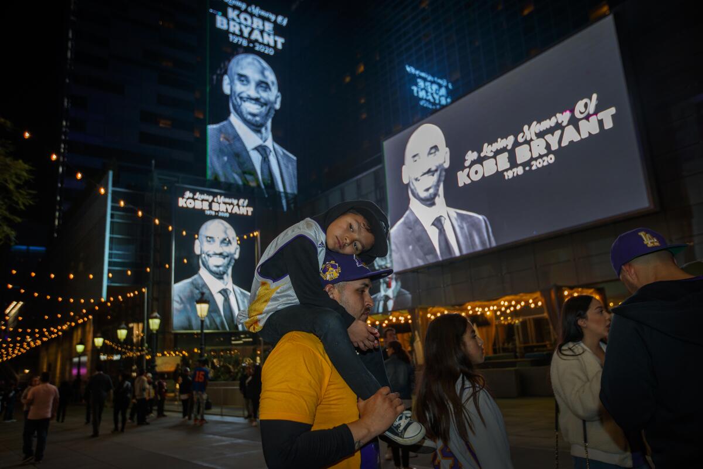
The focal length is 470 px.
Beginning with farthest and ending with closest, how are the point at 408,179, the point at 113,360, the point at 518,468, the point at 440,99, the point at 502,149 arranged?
the point at 440,99
the point at 113,360
the point at 408,179
the point at 502,149
the point at 518,468

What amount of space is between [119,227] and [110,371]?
13.2 meters

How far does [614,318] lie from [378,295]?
85.1 feet

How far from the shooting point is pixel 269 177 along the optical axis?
46.2 metres

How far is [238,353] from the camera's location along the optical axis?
30.6m

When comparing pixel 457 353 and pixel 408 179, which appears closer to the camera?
pixel 457 353

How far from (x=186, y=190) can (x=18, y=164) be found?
79.9 feet

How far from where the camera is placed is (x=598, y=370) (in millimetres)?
3406

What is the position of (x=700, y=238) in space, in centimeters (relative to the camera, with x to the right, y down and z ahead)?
(1160, 15, 1568)

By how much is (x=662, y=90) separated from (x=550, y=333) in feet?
38.0

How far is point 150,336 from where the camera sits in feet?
108

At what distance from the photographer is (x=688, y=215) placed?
52.8ft

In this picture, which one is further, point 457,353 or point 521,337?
point 521,337

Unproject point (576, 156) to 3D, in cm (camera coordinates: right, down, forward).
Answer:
(825, -287, 1728)

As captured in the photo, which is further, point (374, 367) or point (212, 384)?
point (212, 384)

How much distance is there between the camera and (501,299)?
22828 millimetres

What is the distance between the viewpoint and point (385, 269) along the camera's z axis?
2.42 meters

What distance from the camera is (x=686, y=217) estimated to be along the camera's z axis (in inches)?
635

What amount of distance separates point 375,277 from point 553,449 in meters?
7.22

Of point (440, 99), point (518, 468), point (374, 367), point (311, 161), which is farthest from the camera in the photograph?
point (311, 161)

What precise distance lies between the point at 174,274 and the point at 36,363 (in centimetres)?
5516

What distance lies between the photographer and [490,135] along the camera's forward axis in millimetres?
20219

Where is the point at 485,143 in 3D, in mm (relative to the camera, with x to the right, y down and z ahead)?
(5782, -3935, 20375)
